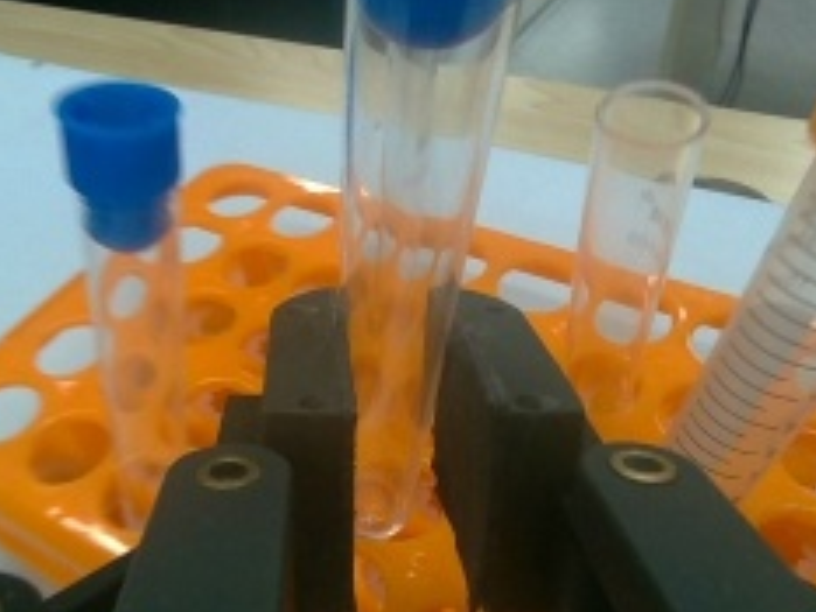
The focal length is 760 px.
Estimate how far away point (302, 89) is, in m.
0.411
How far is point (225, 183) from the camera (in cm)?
22.5
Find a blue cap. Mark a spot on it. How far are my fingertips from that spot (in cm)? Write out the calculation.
Where the fingertips would meet: at (395, 407), depth ≈ 11.2 cm
Blue cap: at (117, 117), depth ≈ 9.8 cm
Ahead = object depth − fingertip depth = 9.8 − 11.2 = -1.4 cm
Right of the fingertips ≈ -3.7 cm
Down from the fingertips ≈ -3.8 cm
Total distance = √(ahead² + right² + down²) = √((-1.4)² + (-3.7)² + (-3.8)²) = 5.5 cm
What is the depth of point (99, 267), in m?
0.112
